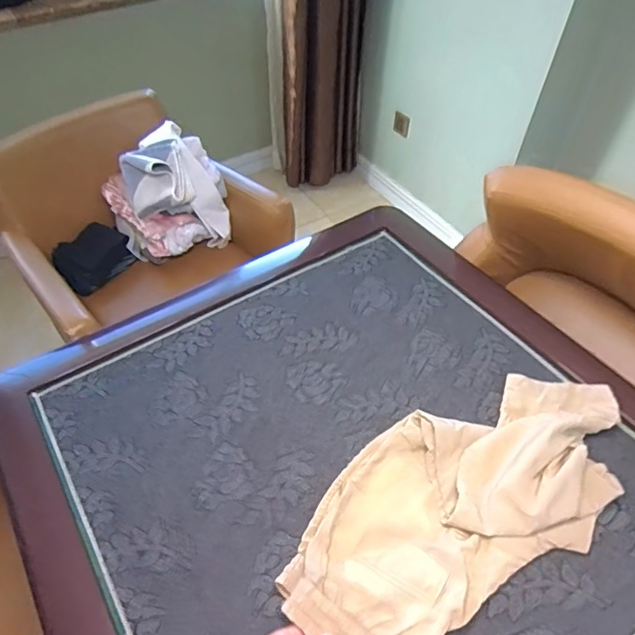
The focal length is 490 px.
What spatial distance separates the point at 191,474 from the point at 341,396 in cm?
27.7

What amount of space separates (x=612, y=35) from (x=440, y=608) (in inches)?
63.47

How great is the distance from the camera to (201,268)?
157.0 centimetres

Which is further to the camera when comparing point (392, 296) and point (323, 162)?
point (323, 162)

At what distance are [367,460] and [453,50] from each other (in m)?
1.86

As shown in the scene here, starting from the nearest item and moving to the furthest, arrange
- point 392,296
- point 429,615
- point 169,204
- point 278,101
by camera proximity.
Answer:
point 429,615 → point 392,296 → point 169,204 → point 278,101

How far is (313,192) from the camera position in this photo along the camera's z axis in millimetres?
2624

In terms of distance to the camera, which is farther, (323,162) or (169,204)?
(323,162)

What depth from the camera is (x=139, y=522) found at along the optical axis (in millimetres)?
692

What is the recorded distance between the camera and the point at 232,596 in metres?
0.62

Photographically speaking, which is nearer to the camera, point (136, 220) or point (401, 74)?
point (136, 220)

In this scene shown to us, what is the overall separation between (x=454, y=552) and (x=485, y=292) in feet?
2.22

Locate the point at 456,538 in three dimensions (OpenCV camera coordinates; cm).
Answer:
(18.7, 30.0, 65.5)

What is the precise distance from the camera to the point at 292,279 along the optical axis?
1030 millimetres

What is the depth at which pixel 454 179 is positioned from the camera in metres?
2.25

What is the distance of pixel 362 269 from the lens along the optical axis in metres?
1.05

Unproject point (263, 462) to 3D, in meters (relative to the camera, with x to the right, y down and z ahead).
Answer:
(-0.086, 0.231, 0.758)

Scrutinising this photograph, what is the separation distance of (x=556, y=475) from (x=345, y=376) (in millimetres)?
351

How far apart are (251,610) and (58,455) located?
15.37 inches

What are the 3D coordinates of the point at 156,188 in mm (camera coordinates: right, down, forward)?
(-446, -352, 1359)

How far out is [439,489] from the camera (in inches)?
28.04

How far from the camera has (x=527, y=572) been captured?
2.132ft

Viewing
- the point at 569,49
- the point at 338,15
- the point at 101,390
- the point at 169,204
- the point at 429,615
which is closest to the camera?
the point at 429,615
